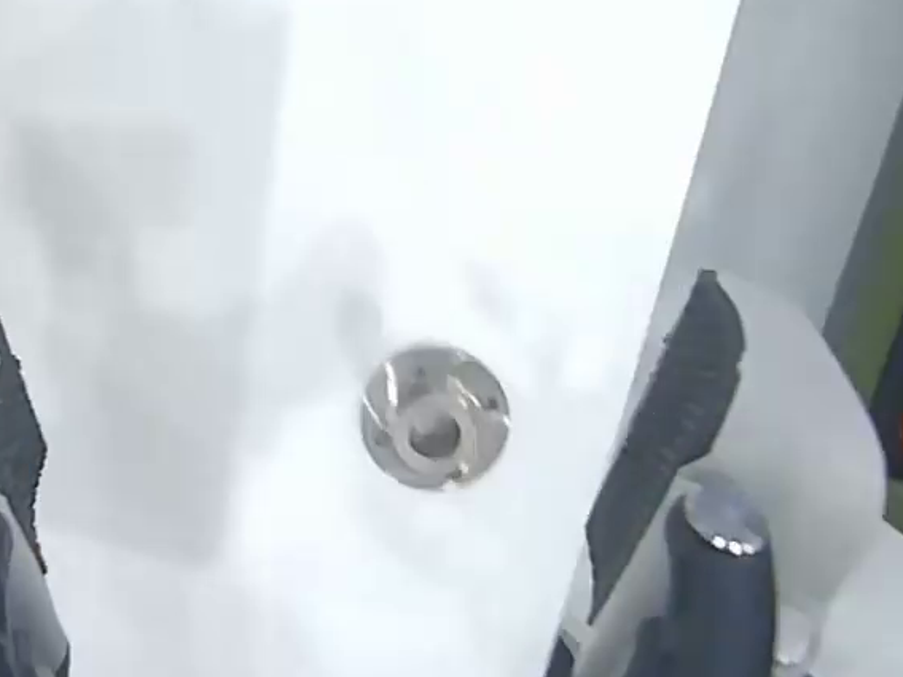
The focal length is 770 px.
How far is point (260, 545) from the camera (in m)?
0.313
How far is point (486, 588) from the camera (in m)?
0.306
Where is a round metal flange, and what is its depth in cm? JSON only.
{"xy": [432, 414], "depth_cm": 28.4}
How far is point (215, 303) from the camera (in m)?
0.297
